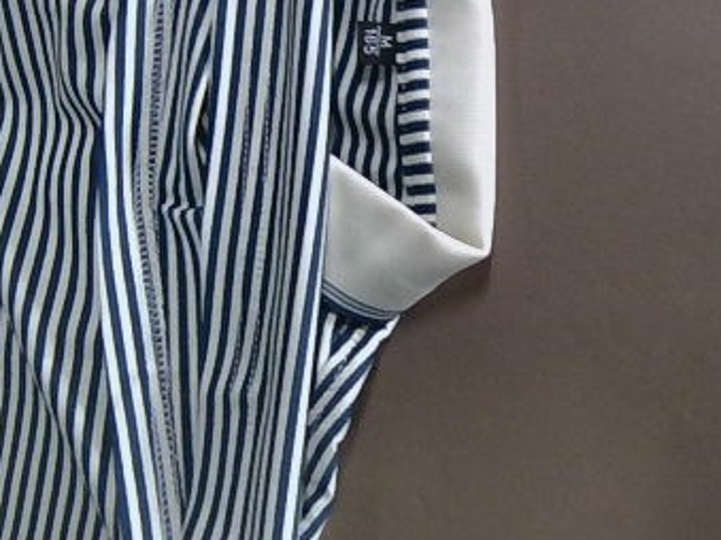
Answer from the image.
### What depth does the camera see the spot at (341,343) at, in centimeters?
approximately 31.4 centimeters

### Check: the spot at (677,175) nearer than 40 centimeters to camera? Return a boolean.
true

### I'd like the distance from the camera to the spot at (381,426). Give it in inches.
approximately 12.4 inches

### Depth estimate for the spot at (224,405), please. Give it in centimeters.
approximately 32.6 centimeters

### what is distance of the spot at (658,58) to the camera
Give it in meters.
approximately 0.294 meters

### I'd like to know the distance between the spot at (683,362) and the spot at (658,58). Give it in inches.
approximately 3.7 inches

